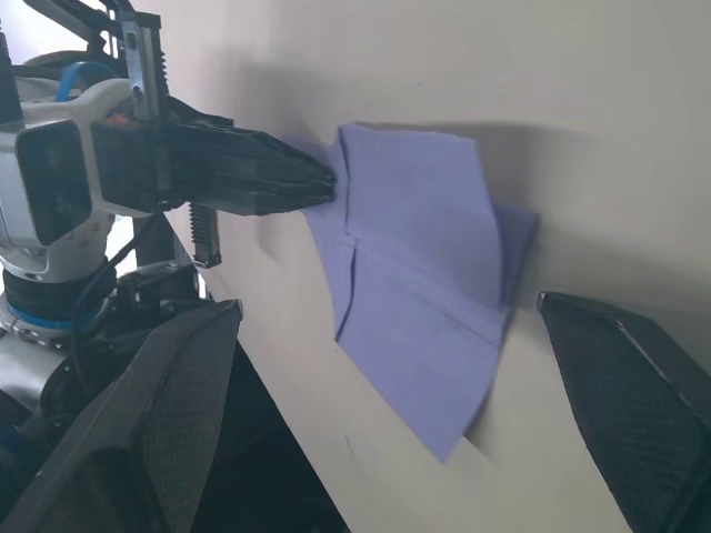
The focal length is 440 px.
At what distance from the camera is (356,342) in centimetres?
18.7

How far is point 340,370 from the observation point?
0.670ft

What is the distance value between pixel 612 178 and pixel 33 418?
383mm

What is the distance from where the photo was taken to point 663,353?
67 millimetres

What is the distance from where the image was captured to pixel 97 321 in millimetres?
340

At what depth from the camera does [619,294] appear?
95 millimetres

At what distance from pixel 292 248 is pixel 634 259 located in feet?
0.549

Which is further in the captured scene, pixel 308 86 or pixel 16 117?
pixel 308 86

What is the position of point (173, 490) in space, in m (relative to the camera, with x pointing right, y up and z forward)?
(-0.027, -0.034, 0.064)

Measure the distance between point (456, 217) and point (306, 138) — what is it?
10.5 centimetres

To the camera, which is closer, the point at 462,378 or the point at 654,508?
the point at 654,508

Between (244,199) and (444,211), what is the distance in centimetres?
8.9

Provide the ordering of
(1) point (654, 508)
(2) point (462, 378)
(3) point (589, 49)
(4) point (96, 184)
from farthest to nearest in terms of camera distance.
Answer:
1. (4) point (96, 184)
2. (2) point (462, 378)
3. (3) point (589, 49)
4. (1) point (654, 508)

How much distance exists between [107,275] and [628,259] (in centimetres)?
33.2

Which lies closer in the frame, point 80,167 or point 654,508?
point 654,508

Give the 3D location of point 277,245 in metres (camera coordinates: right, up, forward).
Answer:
(-0.045, 0.010, 0.248)

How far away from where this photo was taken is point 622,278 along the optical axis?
0.094 m

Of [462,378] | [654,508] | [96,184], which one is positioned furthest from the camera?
[96,184]

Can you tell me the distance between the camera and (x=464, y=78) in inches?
4.68

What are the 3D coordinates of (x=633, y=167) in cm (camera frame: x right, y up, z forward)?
(5.7, 2.0, 8.8)

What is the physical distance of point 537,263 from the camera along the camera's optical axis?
0.108 meters

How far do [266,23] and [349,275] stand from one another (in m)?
0.141

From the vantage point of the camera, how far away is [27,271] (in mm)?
280
